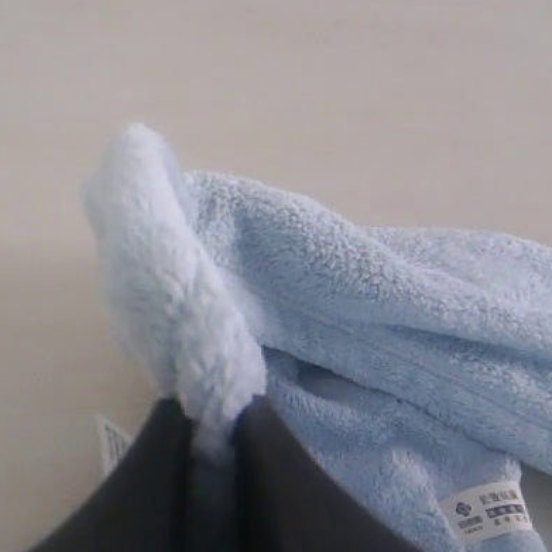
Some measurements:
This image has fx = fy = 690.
**To land on the white label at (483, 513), should the towel at (432, 360) move up or down on screen?**
down

**Does the white label have a width smaller than 3.1 centimetres? True or false?**
true

**Right or left: which way would the white label need to move to be horizontally centred in the frame?**
left

